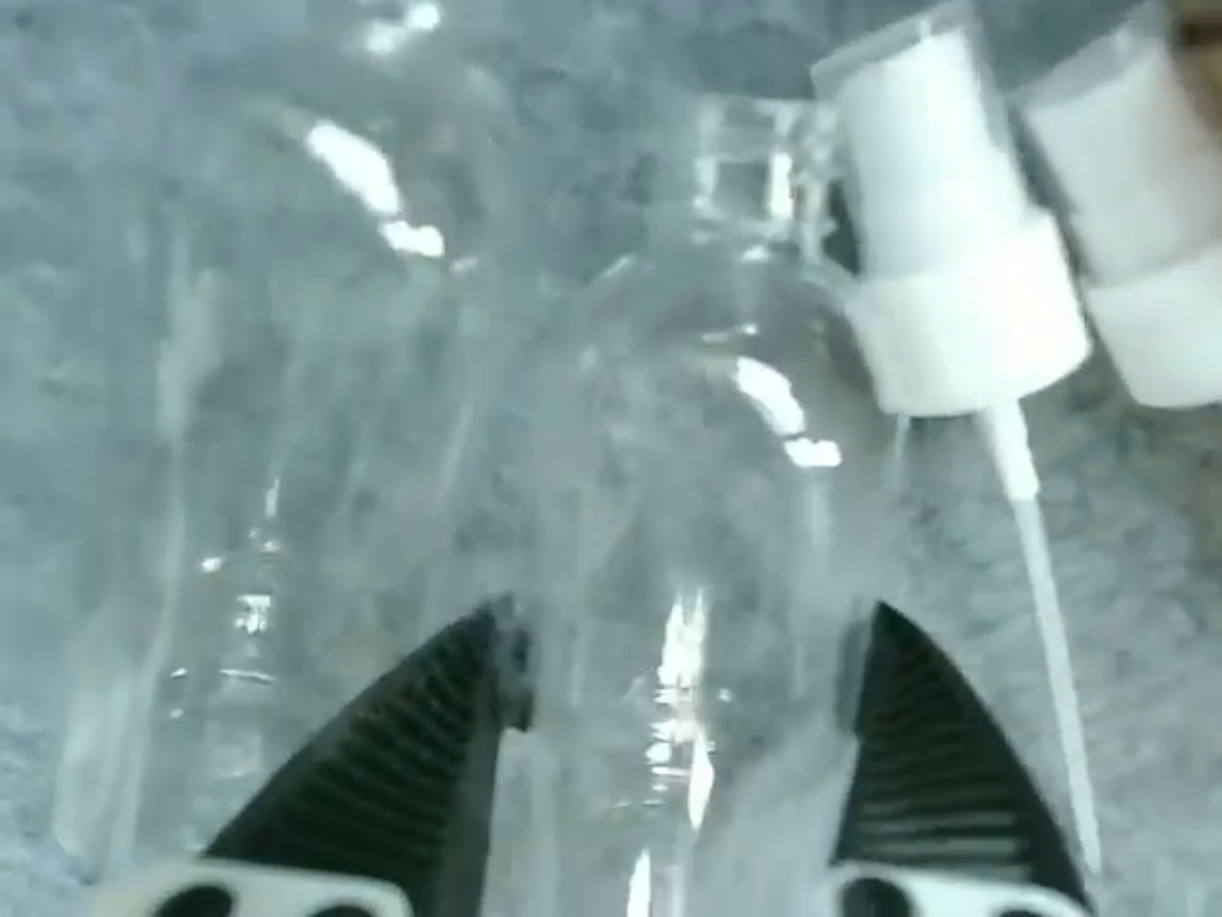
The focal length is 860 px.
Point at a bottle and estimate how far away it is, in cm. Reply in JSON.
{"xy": [277, 476], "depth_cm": 12.5}
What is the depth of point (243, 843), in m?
0.078
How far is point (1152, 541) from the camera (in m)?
0.126
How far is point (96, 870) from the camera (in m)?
0.155
